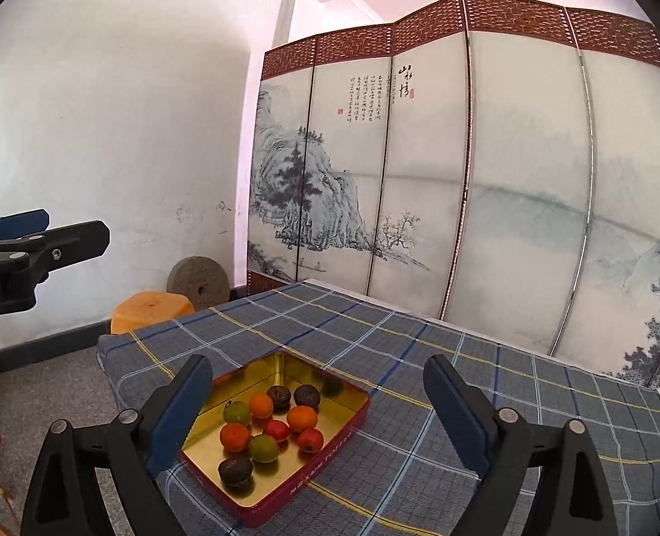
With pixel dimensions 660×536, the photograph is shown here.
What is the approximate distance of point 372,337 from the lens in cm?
61.1

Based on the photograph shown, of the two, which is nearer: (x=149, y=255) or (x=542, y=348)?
(x=542, y=348)

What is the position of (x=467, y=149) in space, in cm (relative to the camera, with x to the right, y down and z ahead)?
(51.7, -44.4, 89.1)

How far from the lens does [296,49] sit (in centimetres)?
143.0

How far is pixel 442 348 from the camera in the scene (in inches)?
22.90

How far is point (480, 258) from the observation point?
3.043 feet

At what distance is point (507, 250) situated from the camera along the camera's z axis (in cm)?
86.0

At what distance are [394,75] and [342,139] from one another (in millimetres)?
457

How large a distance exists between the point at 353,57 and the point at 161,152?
1.257 m

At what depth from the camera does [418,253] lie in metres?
1.154

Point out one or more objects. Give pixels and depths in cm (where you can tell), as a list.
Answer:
- round millstone [199,280]: 171.1 cm
- blue-grey plaid cloth [479,380]
- orange stool [151,309]: 90.4 cm

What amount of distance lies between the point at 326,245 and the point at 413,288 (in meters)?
0.590

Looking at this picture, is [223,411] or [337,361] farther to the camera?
[337,361]

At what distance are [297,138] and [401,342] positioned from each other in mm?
1402

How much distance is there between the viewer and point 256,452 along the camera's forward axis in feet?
0.844

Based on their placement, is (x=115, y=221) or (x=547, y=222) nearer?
(x=547, y=222)

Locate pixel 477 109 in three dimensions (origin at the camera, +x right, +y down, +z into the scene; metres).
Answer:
(0.556, -0.597, 0.820)

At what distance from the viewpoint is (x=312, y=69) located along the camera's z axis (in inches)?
55.11
